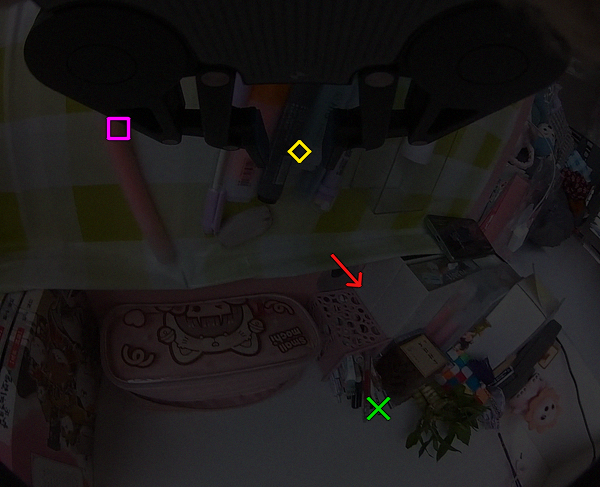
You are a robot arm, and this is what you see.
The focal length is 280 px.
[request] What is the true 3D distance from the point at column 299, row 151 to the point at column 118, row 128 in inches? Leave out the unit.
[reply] 5.0
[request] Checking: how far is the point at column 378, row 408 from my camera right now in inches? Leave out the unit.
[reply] 10.6
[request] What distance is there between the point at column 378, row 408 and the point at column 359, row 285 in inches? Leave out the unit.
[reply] 6.6
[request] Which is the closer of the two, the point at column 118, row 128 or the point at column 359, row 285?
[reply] point at column 118, row 128
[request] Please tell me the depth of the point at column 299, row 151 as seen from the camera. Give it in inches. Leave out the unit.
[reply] 7.8
